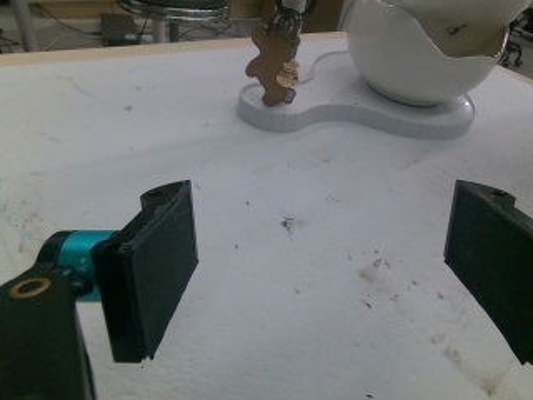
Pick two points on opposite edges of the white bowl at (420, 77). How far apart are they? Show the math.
True size ≈ 12.0 cm
Opposite edges: (348, 42), (488, 72)
Size in the image = √((488 − 348)² + (72 − 42)²) = 143 px
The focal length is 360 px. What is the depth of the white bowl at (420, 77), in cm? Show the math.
Depth = focal length × true size ÷ size in the image = 360 × 12.0 ÷ 143 = 30.2 cm
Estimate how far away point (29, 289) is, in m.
0.064
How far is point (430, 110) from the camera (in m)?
0.333
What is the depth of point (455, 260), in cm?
10.5
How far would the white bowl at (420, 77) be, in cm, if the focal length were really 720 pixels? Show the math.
Depth = focal length × true size ÷ size in the image = 720 × 12.0 ÷ 143 = 60.4 cm
